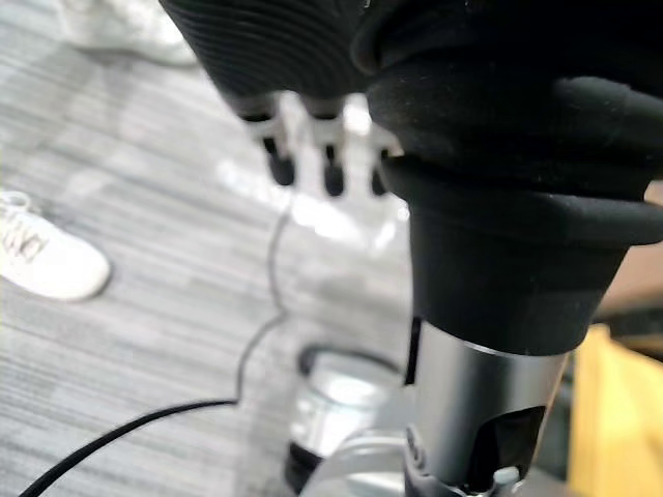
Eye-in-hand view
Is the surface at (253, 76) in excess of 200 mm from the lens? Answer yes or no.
no
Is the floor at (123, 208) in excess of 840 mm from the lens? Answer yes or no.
no
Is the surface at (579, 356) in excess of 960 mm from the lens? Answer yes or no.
no
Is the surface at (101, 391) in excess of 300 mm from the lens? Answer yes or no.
yes
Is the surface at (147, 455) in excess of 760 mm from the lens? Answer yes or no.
no
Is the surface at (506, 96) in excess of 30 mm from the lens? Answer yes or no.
yes
